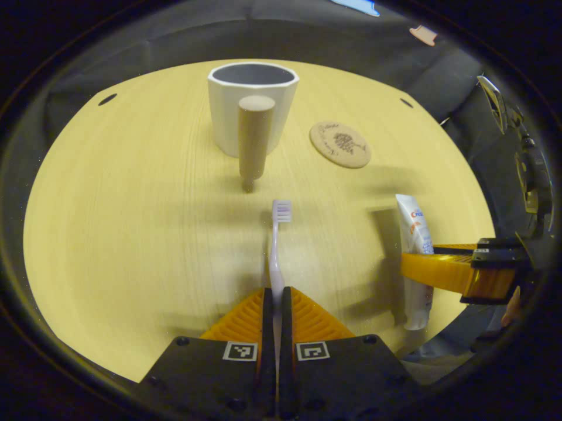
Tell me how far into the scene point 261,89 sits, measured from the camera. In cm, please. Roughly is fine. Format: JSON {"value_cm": 11}
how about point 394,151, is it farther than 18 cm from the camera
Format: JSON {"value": true}
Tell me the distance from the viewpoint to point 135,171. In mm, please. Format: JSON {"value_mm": 175}
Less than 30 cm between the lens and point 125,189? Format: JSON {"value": true}
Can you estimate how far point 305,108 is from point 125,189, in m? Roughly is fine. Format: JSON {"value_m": 0.29}
